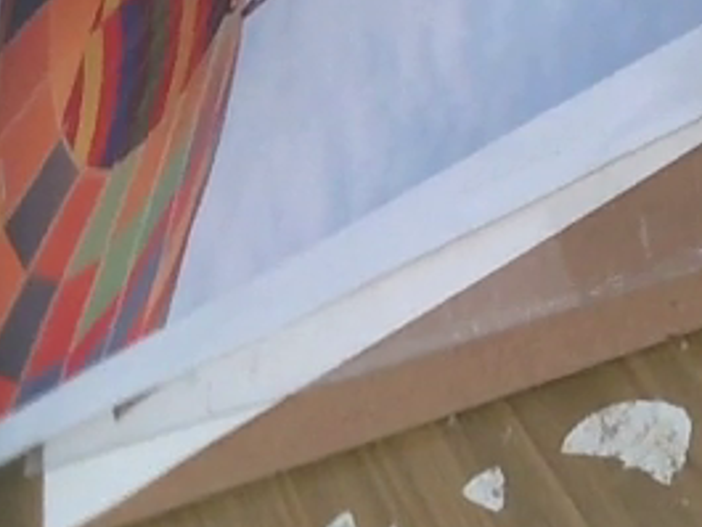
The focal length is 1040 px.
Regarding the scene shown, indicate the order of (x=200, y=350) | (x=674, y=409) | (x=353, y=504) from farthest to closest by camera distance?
1. (x=200, y=350)
2. (x=353, y=504)
3. (x=674, y=409)

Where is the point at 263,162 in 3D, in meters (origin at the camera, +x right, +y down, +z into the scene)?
(-0.023, -0.027, 0.281)

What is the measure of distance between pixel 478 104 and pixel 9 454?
0.245 m

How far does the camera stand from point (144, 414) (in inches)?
12.12

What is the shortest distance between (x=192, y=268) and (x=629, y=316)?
155 mm

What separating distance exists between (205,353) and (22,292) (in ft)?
0.469

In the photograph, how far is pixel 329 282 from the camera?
24.6cm

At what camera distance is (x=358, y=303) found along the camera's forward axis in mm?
237

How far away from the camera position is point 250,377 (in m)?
0.266

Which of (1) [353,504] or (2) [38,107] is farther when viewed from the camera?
(2) [38,107]

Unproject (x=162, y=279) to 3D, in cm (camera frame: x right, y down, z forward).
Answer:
(-5.6, 0.5, 31.4)

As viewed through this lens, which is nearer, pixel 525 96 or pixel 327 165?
pixel 525 96

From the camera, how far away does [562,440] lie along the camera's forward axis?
0.619 ft

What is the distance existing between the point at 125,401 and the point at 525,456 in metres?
0.160

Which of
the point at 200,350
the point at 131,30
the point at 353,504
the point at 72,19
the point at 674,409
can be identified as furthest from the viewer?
the point at 72,19

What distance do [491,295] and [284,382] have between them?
0.071 m

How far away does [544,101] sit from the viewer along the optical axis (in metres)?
0.202

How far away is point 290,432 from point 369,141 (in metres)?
0.072

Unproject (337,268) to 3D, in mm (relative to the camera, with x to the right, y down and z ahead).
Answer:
(-3, 1, 245)

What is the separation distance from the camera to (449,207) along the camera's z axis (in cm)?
21.8

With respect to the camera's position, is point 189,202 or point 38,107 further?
point 38,107

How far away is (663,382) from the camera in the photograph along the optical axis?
174mm

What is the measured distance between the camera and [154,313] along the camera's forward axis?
0.313 meters
